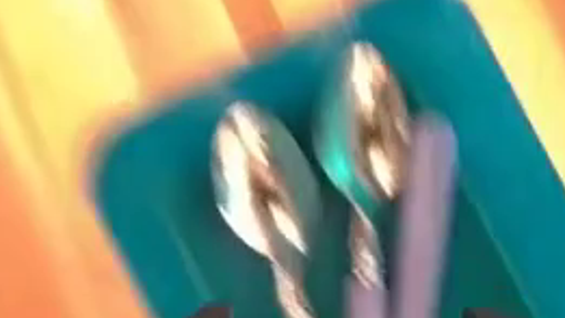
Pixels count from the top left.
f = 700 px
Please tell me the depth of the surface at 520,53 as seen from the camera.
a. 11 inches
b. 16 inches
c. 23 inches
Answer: a
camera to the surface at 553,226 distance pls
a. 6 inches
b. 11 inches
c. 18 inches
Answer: b
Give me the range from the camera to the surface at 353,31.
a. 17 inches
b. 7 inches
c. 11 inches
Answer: c
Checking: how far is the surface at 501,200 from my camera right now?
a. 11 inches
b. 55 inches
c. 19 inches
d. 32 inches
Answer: a
